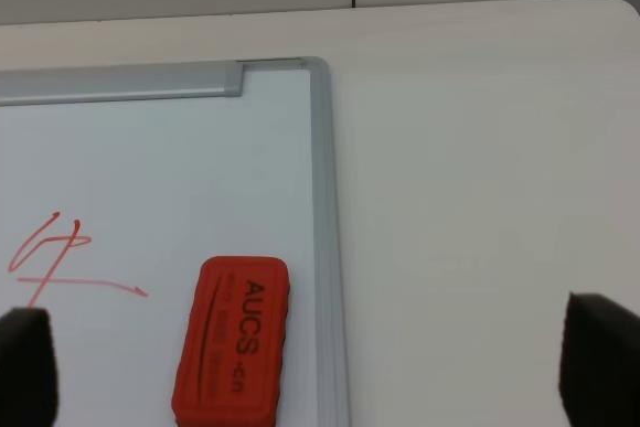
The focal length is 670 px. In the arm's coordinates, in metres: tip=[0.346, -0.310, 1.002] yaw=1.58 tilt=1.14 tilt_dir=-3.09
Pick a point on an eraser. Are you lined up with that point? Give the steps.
Eraser: pixel (233, 340)
Spot straight below the gripper: below the picture
Error right in the picture ~ -0.046 m
Error up in the picture ~ 0.128 m
Picture right, in the arm's axes = (cos(yaw), sin(yaw)) = (cos(1.58), sin(1.58)) = (-0.009, 1.000)
Picture up, in the arm's axes = (-sin(yaw), cos(yaw)) = (-1.000, -0.009)
Move = error right * picture right + error up * picture up = -0.046 * (-0.009, 1.000) + 0.128 * (-1.000, -0.009) = (-0.128, -0.047) m
Goal = tip + move = (0.346, -0.310) + (-0.128, -0.047) = (0.218, -0.357) m
Distance to move = sqrt((-0.128)**2 + (-0.047)**2) = 0.136 m
Lined up (within 0.02 m)? 0.136 >= 0.02, so no
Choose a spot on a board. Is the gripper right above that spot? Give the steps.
Board: pixel (156, 163)
Spot straight below the gripper: below the picture
Error right in the picture ~ -0.116 m
Error up in the picture ~ 0.294 m
Picture right, in the arm's axes = (cos(yaw), sin(yaw)) = (cos(1.58), sin(1.58)) = (-0.009, 1.000)
Picture up, in the arm's axes = (-sin(yaw), cos(yaw)) = (-1.000, -0.009)
Move = error right * picture right + error up * picture up = -0.116 * (-0.009, 1.000) + 0.294 * (-1.000, -0.009) = (-0.293, -0.119) m
Goal = tip + move = (0.346, -0.310) + (-0.293, -0.119) = (0.053, -0.429) m
Distance to move = sqrt((-0.293)**2 + (-0.119)**2) = 0.316 m
Lined up (within 0.02 m)? 0.316 >= 0.02, so no
